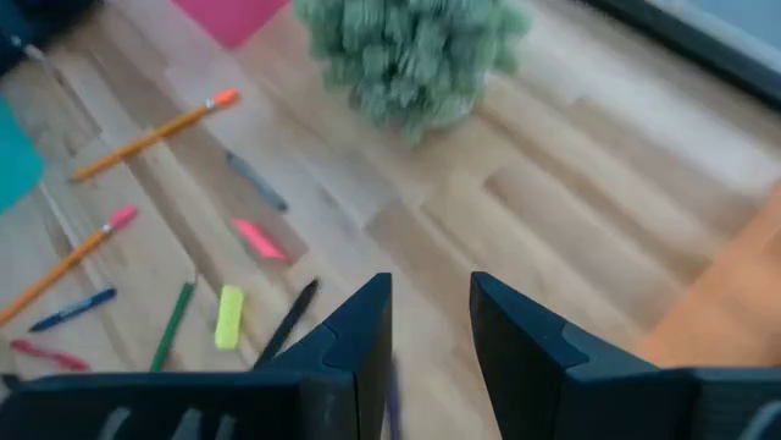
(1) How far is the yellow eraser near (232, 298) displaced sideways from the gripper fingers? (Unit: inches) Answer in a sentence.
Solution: The sideways correction needed to align the end effector with the yellow eraser near (232, 298) is 5.8 in left.
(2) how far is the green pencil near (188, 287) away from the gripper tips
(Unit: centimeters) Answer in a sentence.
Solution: Distance from the claw tips to the green pencil near (188, 287) is estimated at 30.5 cm.
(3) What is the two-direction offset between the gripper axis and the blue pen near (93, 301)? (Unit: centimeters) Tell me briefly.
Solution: Go 28.9 cm left and 13.7 cm down.
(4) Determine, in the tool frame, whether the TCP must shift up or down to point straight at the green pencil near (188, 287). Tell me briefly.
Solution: The gripper should go down.
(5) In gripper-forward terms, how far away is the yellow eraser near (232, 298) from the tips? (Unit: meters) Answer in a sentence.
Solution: Ignoring sideways offset, the yellow eraser near (232, 298) is ahead of the fingertips along the approach axis by 0.184 m.
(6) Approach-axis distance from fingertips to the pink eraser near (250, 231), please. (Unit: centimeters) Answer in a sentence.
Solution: Along the tool axis, the pink eraser near (250, 231) sits beyond the tool tip by 20.8 cm.
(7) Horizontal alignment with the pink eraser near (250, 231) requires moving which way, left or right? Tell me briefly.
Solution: The pink eraser near (250, 231) lies to the gripper's left.
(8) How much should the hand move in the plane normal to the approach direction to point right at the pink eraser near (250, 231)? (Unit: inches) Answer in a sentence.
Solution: It's 5.3 in left and 2.7 in down in the gripper's frame.
